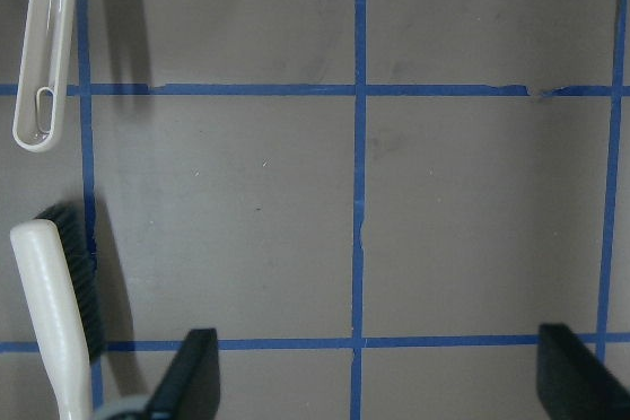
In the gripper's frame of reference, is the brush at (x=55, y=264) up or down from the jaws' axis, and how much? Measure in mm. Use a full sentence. The TCP, moving up or down in the end effector's frame to center on the brush at (x=55, y=264), needs to go 59 millimetres down.
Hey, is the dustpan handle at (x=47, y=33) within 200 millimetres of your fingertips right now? Nope
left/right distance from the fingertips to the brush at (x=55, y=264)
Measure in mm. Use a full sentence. With respect to the gripper tips, the lateral displacement of the brush is 240 millimetres left.
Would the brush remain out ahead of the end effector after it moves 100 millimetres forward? Yep
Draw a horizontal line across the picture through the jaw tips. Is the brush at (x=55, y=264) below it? Nope.
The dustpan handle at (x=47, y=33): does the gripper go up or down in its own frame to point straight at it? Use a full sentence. For pointing at the dustpan handle at (x=47, y=33), the required vertical shift in the gripper's own frame is up.
